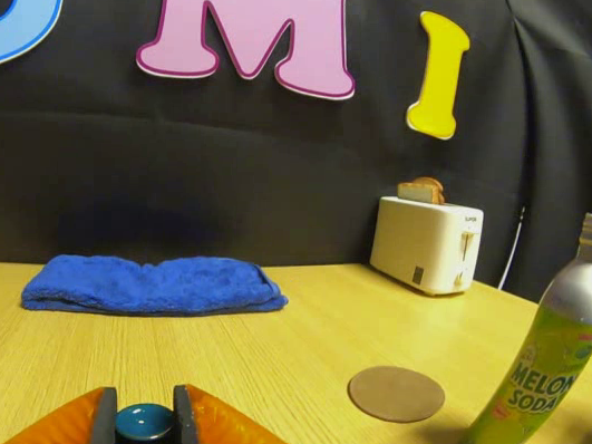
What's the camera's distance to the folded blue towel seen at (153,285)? 43.3 cm
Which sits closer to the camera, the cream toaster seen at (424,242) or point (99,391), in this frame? point (99,391)
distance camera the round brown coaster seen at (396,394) 27.5 cm
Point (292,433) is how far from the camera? 21.3 cm
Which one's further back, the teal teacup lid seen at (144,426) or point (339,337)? point (339,337)
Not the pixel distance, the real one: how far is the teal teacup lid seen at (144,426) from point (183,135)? 45.0 cm
